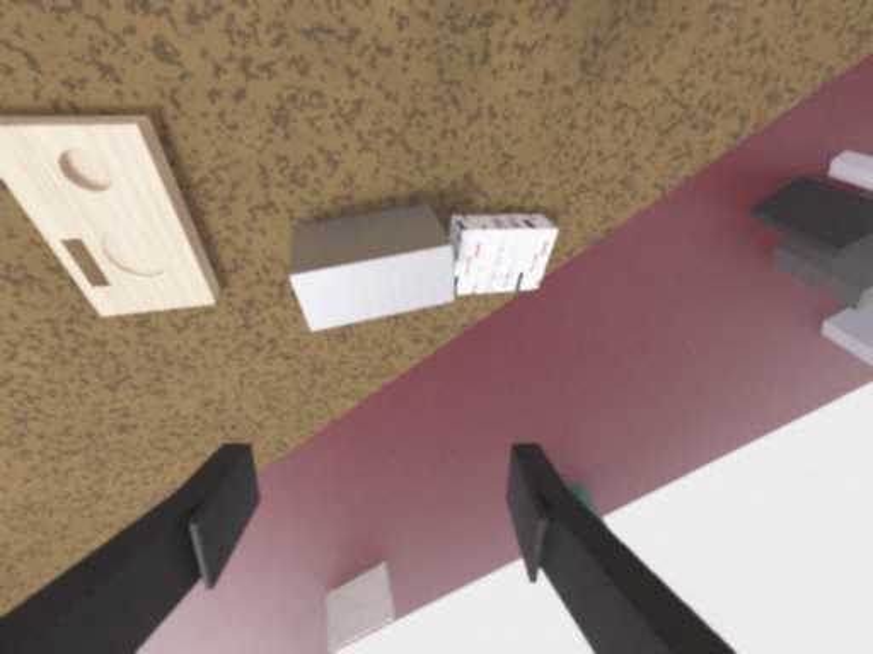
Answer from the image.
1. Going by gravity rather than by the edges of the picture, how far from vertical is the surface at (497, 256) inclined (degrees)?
About 90 degrees
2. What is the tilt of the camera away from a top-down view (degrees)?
About 44 degrees
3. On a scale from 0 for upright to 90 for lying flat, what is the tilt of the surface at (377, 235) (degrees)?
About 0 degrees
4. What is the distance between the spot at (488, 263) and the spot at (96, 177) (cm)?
About 31.4 cm
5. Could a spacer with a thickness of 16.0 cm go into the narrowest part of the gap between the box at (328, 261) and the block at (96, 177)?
No
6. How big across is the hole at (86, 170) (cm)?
About 2.8 cm
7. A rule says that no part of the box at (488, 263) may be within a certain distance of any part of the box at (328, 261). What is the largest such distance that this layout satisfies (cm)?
About 1.7 cm
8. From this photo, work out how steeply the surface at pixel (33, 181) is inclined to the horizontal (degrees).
About 0 degrees
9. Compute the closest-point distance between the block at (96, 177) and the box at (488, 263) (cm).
About 22.3 cm
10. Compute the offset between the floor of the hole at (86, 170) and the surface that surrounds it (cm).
About 0.9 cm
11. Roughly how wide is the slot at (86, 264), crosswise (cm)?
About 1.3 cm
